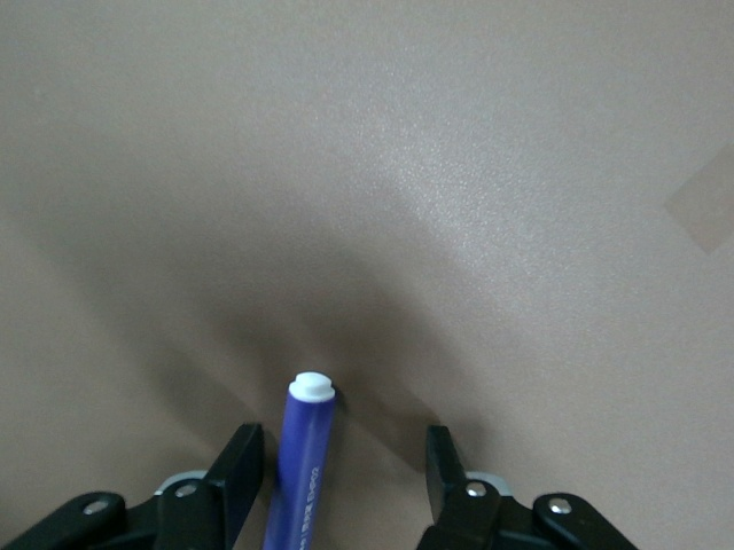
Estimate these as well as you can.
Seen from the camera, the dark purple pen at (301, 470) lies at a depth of 14 cm.
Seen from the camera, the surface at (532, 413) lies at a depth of 15 cm.
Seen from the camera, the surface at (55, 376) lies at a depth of 15 cm.
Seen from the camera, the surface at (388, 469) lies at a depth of 15 cm.
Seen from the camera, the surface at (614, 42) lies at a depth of 14 cm.
